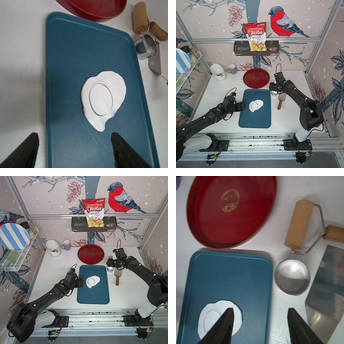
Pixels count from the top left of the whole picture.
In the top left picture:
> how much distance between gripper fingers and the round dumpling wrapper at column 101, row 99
The fingertips are 5.1 in from the round dumpling wrapper at column 101, row 99.
